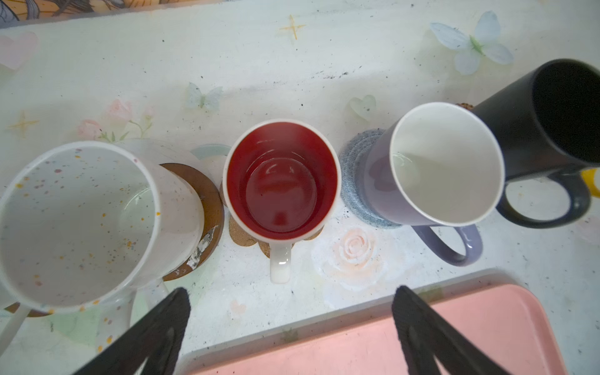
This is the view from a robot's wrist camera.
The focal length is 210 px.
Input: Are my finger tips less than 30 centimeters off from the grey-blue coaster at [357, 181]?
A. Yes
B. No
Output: A
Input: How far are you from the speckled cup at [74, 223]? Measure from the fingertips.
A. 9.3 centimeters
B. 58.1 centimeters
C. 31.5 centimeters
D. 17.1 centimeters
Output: D
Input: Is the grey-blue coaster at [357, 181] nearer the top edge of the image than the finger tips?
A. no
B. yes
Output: B
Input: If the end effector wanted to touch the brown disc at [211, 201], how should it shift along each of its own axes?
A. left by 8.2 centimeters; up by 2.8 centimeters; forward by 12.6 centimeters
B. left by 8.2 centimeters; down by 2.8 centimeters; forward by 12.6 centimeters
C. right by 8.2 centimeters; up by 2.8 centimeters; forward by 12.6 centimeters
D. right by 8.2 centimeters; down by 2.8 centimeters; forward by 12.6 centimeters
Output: B
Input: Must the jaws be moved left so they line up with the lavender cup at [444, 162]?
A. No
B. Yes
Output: A
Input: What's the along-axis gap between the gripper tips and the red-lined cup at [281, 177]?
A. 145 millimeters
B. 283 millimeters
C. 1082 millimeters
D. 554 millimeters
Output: A
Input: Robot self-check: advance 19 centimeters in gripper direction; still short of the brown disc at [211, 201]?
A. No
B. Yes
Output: A
